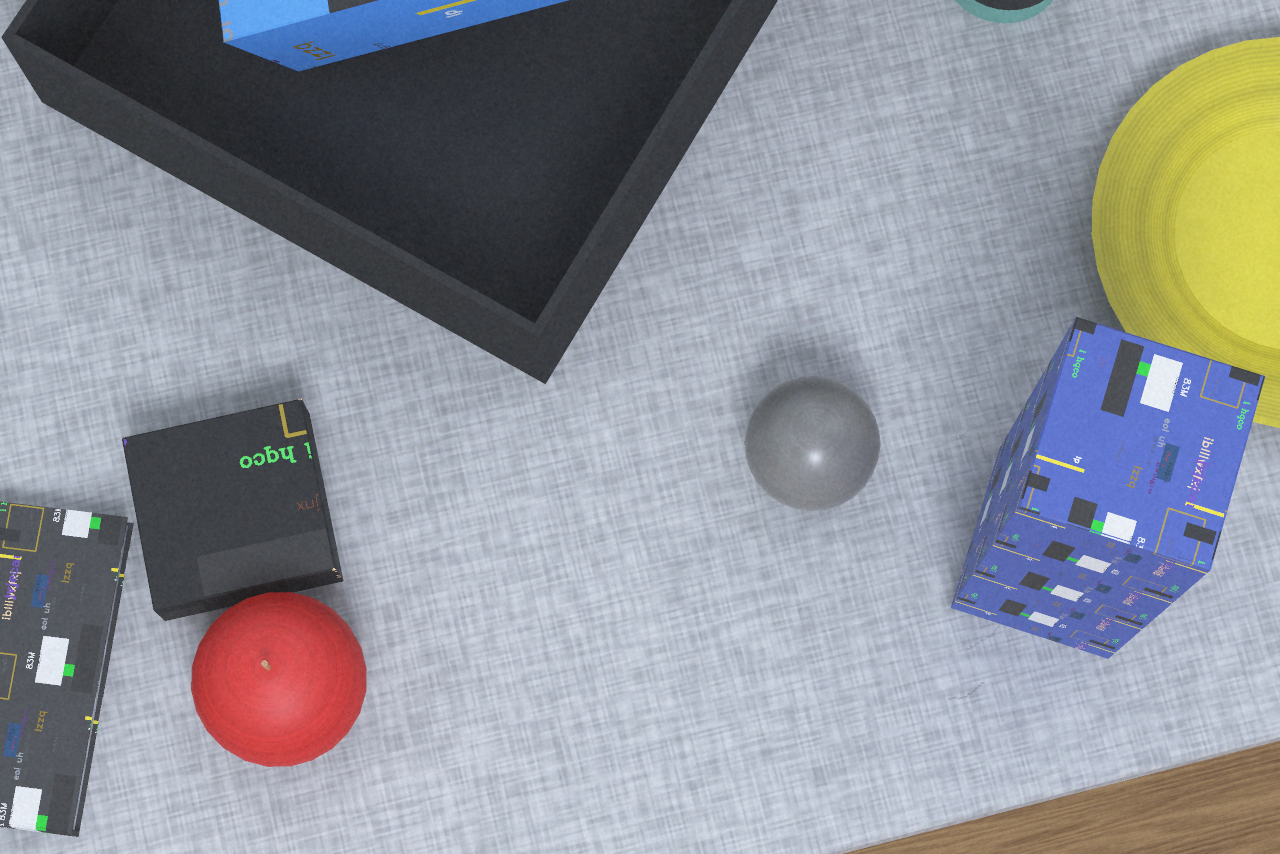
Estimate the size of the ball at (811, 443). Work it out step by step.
Actual size ≈ 5.6 cm
Edges: (745, 443), (880, 443)
Apparent size = 880 − 745 = 135 px
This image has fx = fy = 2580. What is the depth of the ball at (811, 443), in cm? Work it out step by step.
Distance = focal length × actual size ÷ apparent size = 2580 × 5.6 ÷ 135 = 107.0 cm
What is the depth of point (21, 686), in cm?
107.0
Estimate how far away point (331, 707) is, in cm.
102.8
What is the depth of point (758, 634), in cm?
108.9
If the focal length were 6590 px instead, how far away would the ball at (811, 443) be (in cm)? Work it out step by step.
Distance = focal length × actual size ÷ apparent size = 6590 × 5.6 ÷ 135 = 273.4 cm
